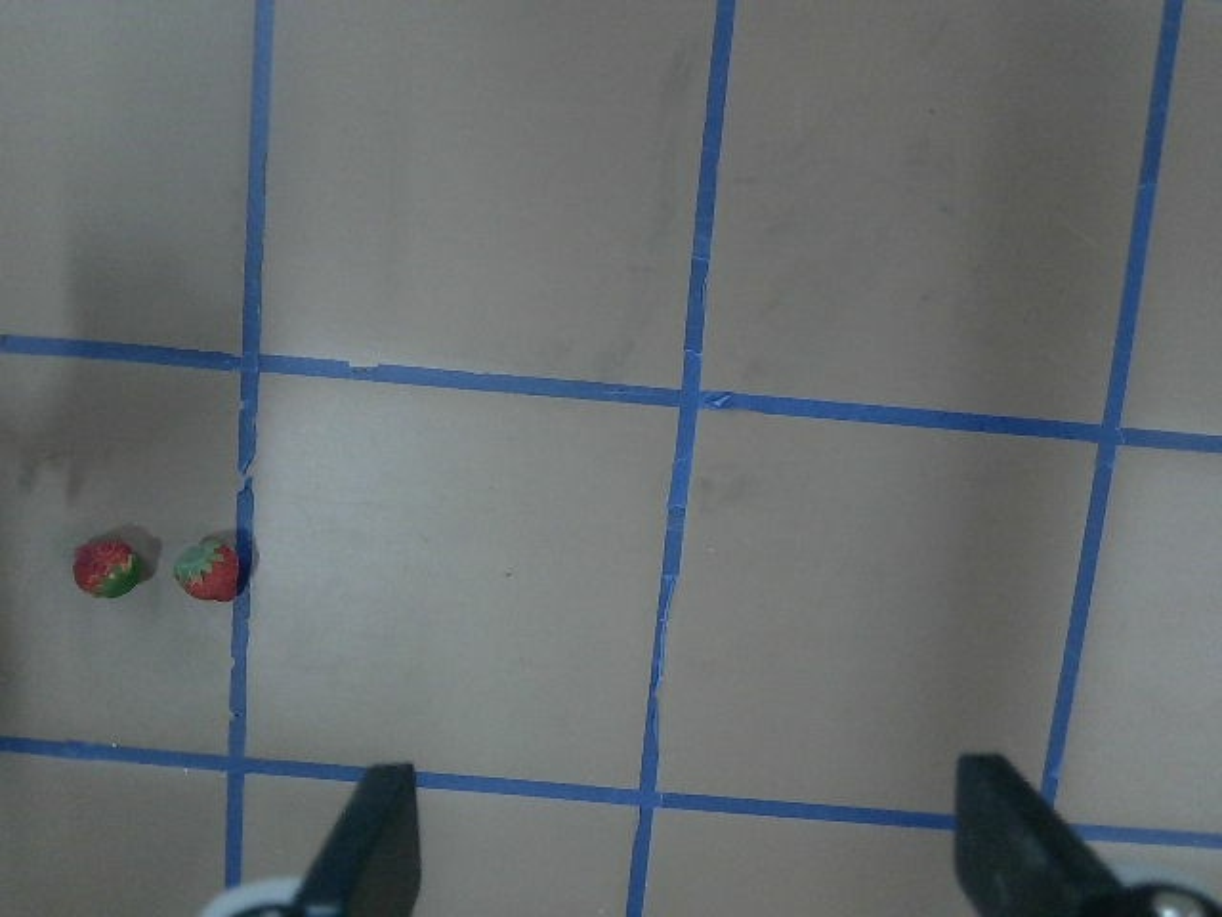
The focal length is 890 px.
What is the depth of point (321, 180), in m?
0.476
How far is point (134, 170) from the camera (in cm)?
47.5
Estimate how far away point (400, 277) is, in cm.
48.3
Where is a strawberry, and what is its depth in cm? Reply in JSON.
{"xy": [205, 572], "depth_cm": 47.8}
